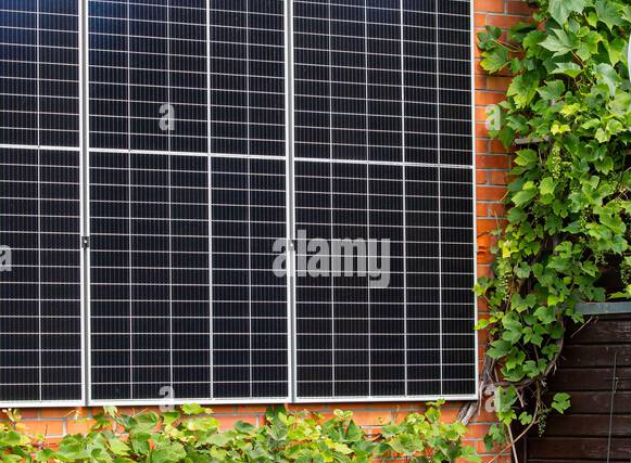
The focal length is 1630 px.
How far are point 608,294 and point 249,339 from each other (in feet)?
7.29

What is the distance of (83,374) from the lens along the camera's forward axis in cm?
847

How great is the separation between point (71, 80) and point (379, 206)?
196cm

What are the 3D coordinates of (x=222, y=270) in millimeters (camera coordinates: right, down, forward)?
(-511, 215, 8919)

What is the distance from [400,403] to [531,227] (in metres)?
1.33

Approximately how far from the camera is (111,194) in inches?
341

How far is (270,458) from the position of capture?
28.8 feet

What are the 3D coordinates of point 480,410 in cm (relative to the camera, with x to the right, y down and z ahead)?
(99, 107, 968)

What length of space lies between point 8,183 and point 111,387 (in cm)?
119

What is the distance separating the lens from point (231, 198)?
8993 mm

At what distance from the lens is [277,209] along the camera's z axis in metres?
9.12

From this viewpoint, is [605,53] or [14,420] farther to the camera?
[605,53]

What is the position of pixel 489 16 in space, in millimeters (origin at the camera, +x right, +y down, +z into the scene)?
(1052, -1299, 9916)

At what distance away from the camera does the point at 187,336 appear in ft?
28.8

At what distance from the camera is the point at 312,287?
9.17m

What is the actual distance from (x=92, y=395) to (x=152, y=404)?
349mm

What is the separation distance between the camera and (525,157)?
9.67 m

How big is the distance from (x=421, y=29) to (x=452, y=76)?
33cm

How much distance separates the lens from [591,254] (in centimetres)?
956
